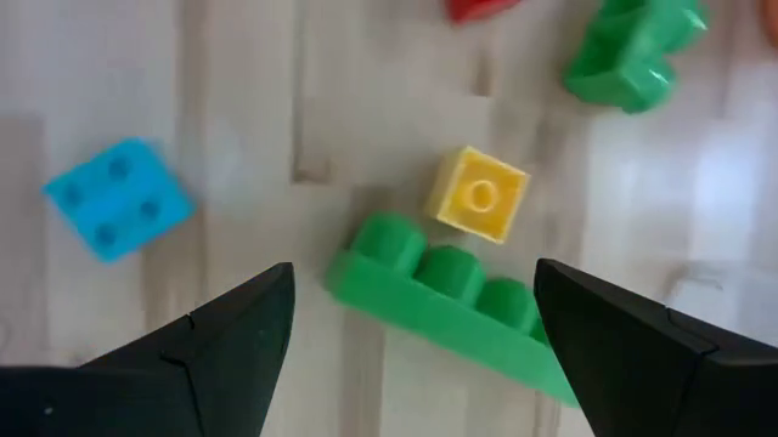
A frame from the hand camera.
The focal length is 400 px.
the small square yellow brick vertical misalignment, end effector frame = up 9 millimetres
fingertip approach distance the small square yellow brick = 64 millimetres
